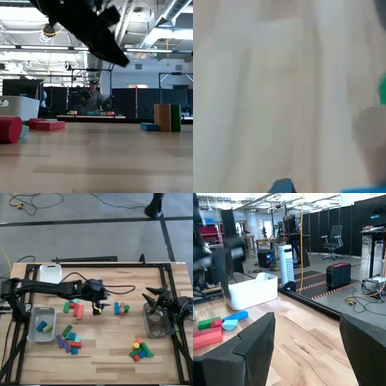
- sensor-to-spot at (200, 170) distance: 12.6 in
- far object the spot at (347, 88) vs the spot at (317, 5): the spot at (317, 5)
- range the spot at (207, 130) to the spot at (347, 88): 4.8 in
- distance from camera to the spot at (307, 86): 13.2 in
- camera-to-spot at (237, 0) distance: 17.0 in
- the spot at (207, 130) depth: 13.4 in
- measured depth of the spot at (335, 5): 15.2 in
